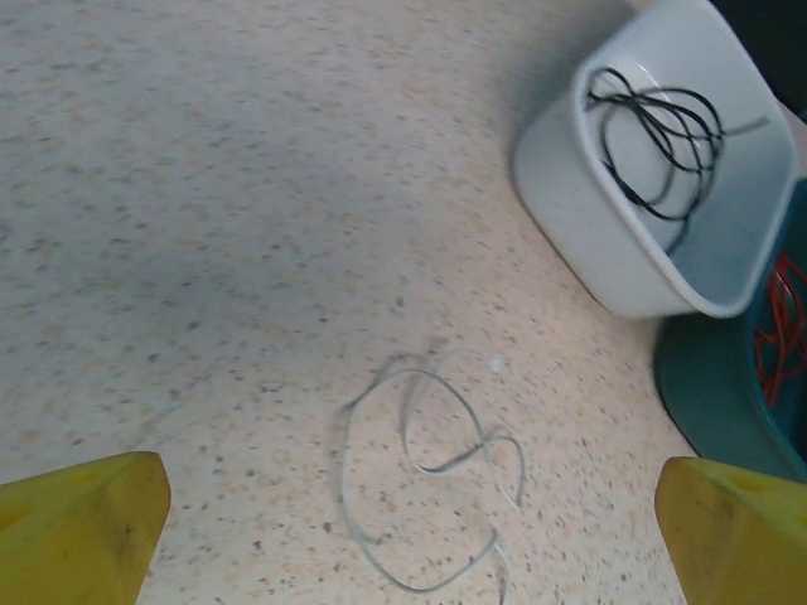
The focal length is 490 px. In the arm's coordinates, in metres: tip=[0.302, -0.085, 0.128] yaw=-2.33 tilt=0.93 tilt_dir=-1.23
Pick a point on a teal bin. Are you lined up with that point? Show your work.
Teal bin: pixel (704, 366)
Spot straight below the gripper: (256, 473)
Error right in the image ≈ 0.242 m
Error up in the image ≈ 0.059 m
Image right, in the arm's axes = (cos(yaw), sin(yaw)) = (cos(-2.33), sin(-2.33)) = (-0.688, -0.725)
Image up, in the arm's axes = (-sin(yaw), cos(yaw)) = (0.725, -0.688)
Move = error right × image right + error up × image up = 0.242 × (-0.688, -0.725) + 0.059 × (0.725, -0.688) = (-0.124, -0.216) m
Goal = tip + move = (0.302, -0.085) + (-0.124, -0.216) = (0.178, -0.301) m
Distance to move = √((-0.124)² + (-0.216)²) = 0.249 m
Lined up (within 0.02 m)? 0.249 ≥ 0.02, so no
